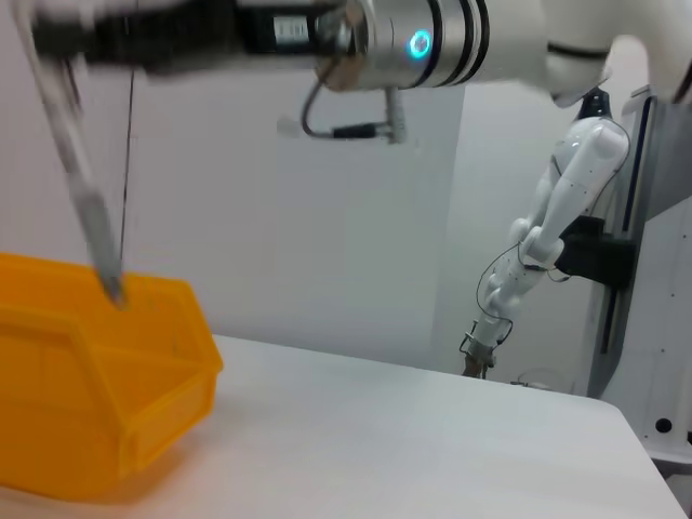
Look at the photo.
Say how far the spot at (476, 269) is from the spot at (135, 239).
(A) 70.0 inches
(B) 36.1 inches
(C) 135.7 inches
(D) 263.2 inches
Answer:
A
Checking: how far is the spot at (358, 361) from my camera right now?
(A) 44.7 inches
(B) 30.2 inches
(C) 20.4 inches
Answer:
B
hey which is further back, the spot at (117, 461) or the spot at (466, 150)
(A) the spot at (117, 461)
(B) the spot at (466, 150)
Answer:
B
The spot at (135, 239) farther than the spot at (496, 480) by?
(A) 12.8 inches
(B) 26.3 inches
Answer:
A
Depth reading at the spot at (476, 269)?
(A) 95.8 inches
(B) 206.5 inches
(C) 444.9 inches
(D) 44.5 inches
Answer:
A
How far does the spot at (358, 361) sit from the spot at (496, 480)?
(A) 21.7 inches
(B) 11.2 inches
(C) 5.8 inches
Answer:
B
